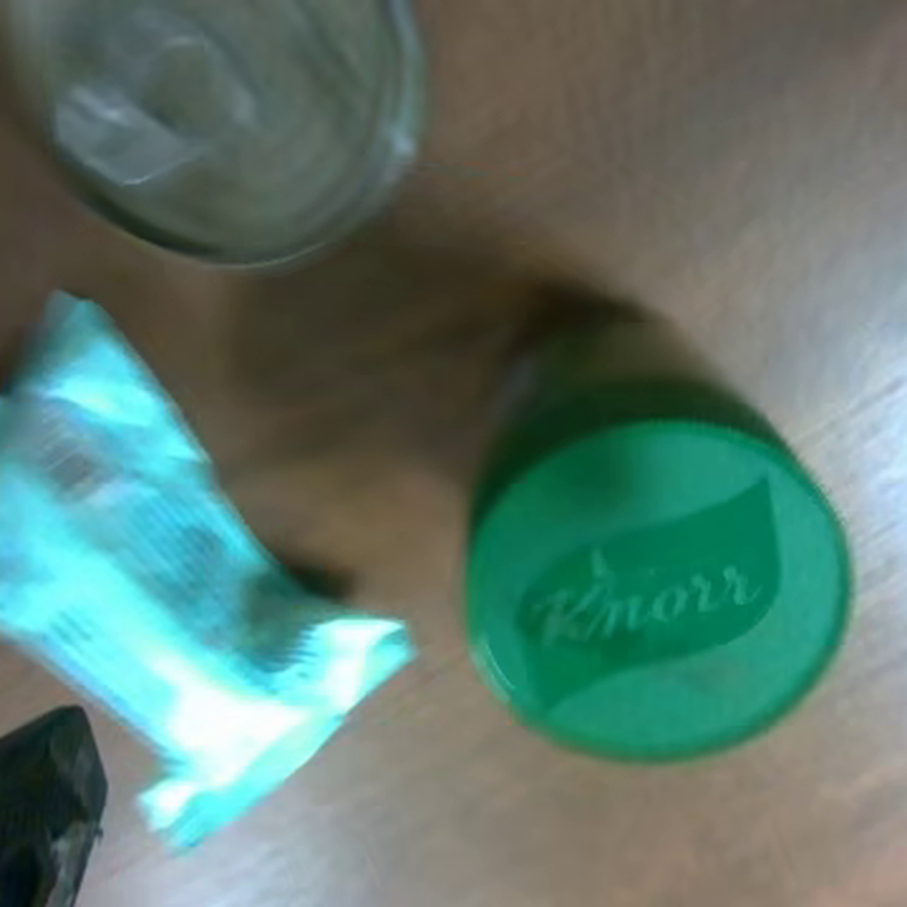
Q1. To swap the blue package and the green-lidded jar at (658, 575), which way should someone at the camera slide the green-lidded jar, left or right?
A1. Left

Q2. If the green-lidded jar swapped spots with whatever lies at the centre of the frame, would the centre item head left or right?
A2. Right

Q3. If the gripper needs to reach the blue package, does it go left or right from the camera's viewpoint?
A3. Left

